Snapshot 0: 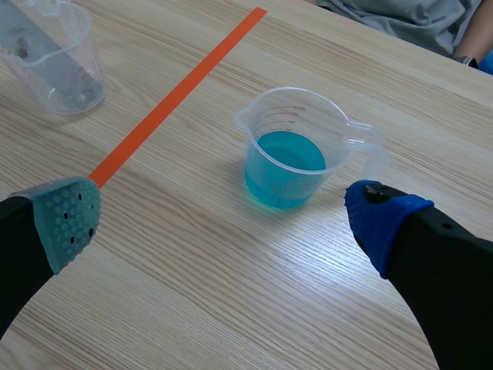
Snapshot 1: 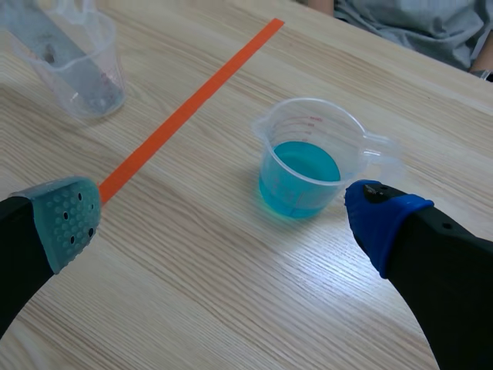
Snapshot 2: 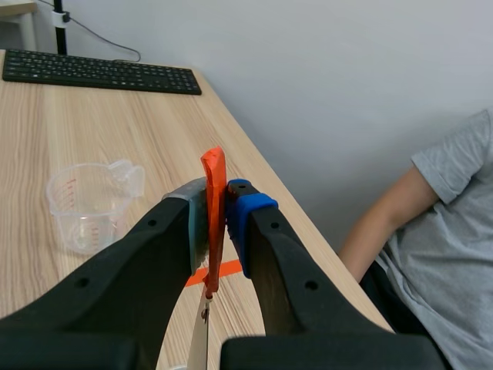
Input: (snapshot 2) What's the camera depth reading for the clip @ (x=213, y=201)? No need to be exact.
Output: 113 millimeters
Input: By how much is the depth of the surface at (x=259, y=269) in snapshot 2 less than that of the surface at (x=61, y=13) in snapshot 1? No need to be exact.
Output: 223 millimeters
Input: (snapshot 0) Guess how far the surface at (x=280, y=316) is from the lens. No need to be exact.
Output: 267 millimeters
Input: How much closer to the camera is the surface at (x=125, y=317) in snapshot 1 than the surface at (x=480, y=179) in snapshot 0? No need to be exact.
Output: 103 millimeters
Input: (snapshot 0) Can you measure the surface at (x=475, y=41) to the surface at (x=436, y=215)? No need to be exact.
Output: 830 millimeters
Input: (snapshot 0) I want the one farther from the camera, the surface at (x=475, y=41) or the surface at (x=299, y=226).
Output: The surface at (x=475, y=41)
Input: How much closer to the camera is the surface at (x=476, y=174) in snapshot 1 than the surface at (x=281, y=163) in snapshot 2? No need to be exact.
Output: 637 millimeters
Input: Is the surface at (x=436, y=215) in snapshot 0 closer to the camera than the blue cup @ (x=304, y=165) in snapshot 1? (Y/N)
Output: Y
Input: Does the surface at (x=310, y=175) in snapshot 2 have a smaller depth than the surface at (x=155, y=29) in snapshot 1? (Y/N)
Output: N
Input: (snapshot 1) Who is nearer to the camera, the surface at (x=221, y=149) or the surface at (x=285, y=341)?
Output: The surface at (x=285, y=341)
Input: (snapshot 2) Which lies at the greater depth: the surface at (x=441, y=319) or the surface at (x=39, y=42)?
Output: The surface at (x=39, y=42)
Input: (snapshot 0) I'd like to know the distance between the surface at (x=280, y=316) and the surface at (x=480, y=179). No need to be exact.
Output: 294 millimeters
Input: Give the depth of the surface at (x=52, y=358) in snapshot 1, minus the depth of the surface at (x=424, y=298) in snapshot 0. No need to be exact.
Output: 159 millimeters
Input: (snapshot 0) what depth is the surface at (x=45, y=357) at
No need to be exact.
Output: 234 millimeters
